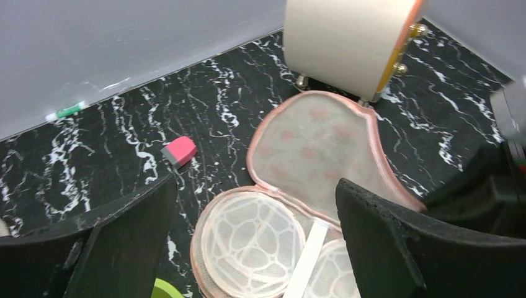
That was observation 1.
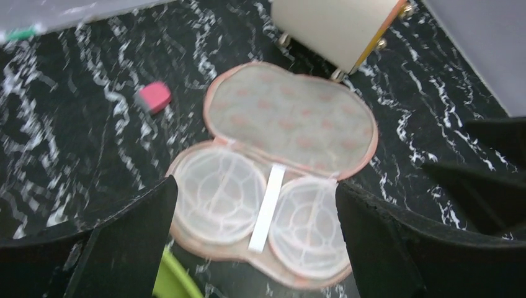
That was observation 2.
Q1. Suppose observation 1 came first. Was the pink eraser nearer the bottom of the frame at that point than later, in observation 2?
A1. yes

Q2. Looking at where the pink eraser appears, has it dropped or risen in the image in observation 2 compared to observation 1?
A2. risen

